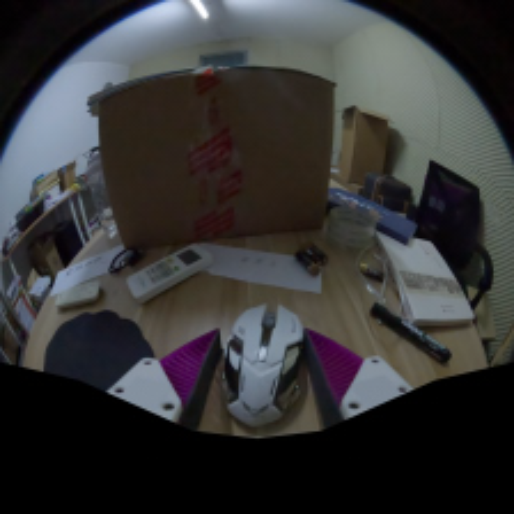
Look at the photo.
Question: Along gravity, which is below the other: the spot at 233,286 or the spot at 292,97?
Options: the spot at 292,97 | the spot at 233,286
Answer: the spot at 233,286

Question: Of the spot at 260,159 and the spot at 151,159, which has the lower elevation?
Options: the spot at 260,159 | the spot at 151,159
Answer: the spot at 260,159

